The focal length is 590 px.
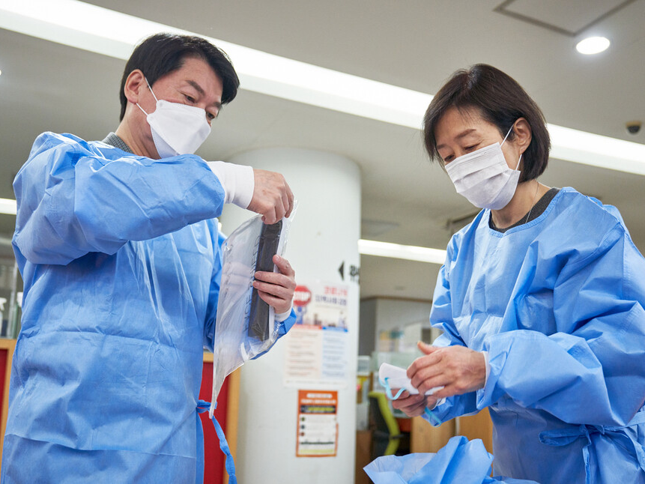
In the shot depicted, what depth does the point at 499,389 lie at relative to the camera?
3.12 feet

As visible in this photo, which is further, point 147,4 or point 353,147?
point 353,147

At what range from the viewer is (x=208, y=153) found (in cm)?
453

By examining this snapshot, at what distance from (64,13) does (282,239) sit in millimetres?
2246

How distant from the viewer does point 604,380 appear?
0.93 meters

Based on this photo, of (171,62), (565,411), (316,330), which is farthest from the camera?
(316,330)

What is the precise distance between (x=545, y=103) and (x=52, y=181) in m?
3.21

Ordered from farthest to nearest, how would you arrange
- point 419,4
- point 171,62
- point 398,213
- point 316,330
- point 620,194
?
1. point 398,213
2. point 620,194
3. point 316,330
4. point 419,4
5. point 171,62

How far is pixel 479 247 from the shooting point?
1338 millimetres

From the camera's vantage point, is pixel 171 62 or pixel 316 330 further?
pixel 316 330

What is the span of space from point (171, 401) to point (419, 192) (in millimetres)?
4382

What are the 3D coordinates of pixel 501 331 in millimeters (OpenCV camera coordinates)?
(336, 168, 1104)

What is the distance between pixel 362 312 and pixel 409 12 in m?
9.80

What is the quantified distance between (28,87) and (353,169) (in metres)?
2.28

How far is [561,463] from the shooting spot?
3.44ft

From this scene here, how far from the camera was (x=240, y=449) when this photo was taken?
157 inches

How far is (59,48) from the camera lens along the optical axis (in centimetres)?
294

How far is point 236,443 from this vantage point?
385cm

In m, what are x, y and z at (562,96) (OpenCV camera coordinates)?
(1.39, -0.84, 3.41)

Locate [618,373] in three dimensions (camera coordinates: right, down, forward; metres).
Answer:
(0.48, 0.21, 0.96)

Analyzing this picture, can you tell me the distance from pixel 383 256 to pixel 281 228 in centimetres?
680

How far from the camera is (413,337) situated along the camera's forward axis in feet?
37.8

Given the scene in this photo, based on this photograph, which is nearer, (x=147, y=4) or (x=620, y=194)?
(x=147, y=4)
